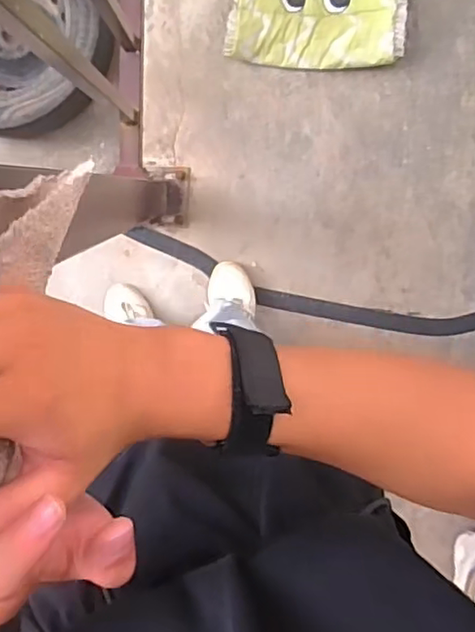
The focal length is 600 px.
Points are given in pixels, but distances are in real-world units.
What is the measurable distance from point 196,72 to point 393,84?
0.45 meters

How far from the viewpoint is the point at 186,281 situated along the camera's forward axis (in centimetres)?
139.3

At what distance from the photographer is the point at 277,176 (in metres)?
1.38

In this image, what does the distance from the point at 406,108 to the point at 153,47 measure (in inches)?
23.47

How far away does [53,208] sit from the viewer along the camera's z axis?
30.9 centimetres

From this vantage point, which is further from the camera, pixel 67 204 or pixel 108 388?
pixel 67 204

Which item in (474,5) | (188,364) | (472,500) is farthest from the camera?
(474,5)

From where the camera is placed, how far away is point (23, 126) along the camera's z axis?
1.60 m

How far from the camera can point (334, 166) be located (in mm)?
1372

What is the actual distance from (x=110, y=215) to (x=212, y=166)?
0.26 m

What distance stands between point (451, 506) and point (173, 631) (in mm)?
165

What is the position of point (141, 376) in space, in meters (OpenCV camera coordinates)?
(-0.044, 0.027, 0.275)

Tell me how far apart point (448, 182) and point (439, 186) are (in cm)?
2.2

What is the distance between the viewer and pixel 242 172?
137.0cm

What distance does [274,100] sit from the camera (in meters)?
1.33

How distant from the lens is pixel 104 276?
4.517 ft

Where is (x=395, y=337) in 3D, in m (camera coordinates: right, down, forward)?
(0.359, 0.041, 1.437)

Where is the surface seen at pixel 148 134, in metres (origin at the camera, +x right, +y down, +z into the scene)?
(-0.207, -0.425, 1.343)

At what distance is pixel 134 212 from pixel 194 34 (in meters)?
0.44

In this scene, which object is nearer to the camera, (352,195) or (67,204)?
(67,204)

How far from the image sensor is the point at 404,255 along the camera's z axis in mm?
1418

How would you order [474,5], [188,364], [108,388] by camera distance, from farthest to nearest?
[474,5] → [188,364] → [108,388]

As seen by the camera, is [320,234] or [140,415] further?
[320,234]
